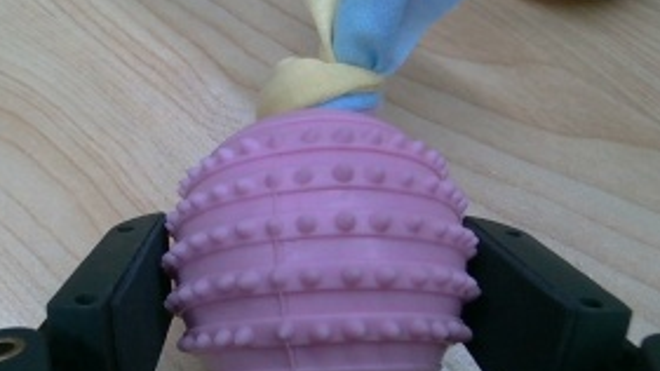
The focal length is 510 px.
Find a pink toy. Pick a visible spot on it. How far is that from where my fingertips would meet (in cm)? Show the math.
Where the fingertips would meet: pixel (311, 264), depth ≈ 11.2 cm
Pink toy: pixel (325, 247), depth ≈ 6.9 cm
Ahead = object depth - fingertip depth = 6.9 - 11.2 = -4.3 cm
Right of the fingertips ≈ -0.2 cm
Down from the fingertips ≈ -0.5 cm
Straight-line distance = √(ahead² + right² + down²) = √((-4.3)² + (-0.2)² + (-0.5)²) = 4.3 cm
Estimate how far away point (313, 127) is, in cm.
7.6
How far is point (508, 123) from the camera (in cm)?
14.4
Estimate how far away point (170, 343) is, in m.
0.119
